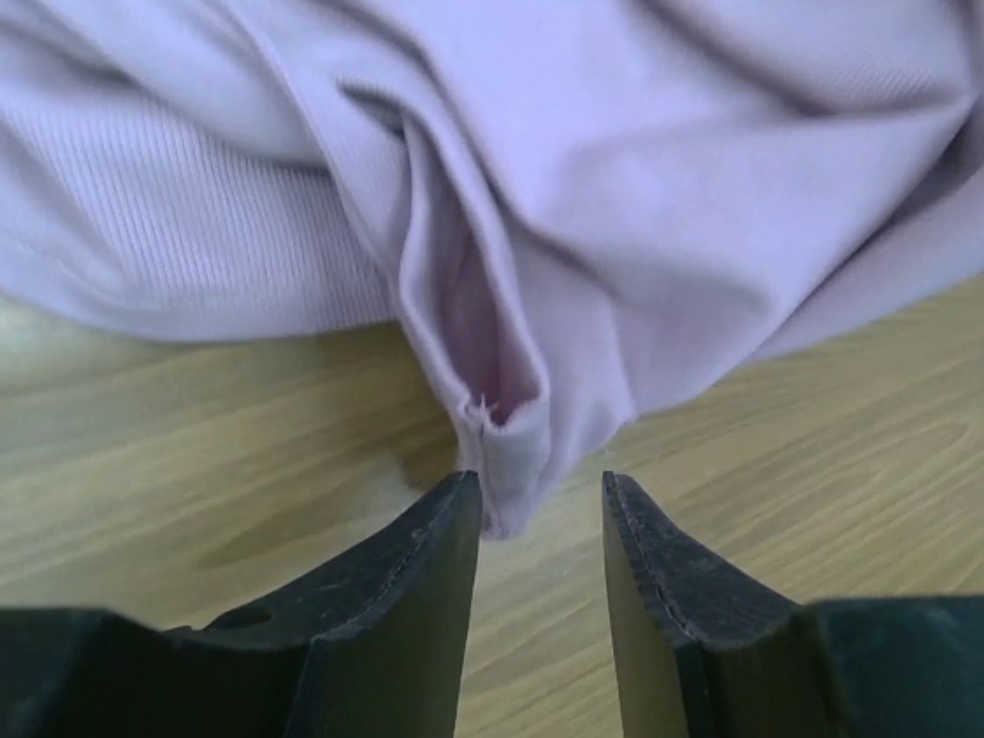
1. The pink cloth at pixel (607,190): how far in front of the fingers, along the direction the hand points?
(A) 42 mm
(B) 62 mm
B
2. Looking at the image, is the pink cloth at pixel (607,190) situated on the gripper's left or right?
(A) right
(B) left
A
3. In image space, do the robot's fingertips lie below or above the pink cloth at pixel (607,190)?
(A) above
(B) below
B
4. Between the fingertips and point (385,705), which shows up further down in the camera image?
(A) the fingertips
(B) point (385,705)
B
